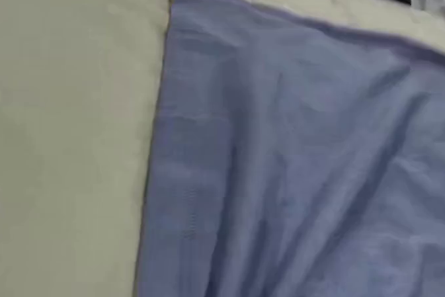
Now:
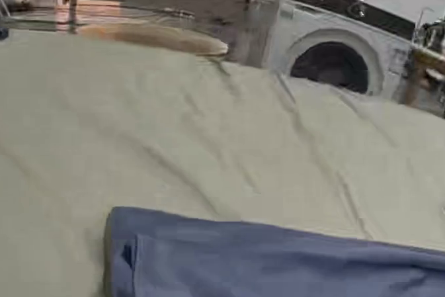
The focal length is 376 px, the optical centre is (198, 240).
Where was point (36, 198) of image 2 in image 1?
[88, 10]
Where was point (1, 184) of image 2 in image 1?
[58, 5]
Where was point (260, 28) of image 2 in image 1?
out of view
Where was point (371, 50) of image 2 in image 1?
out of view
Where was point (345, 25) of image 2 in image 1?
out of view
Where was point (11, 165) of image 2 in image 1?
out of view
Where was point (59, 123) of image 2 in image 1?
out of view
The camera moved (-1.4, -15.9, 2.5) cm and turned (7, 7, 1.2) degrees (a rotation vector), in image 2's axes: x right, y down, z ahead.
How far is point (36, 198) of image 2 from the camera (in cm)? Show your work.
Same point in image 1: (88, 10)
Lens distortion: too large to triangulate
Estimated depth: about 32.4 cm
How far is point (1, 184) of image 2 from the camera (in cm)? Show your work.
Same point in image 1: (58, 5)
Lens distortion: too large to triangulate
Estimated depth: about 32.9 cm
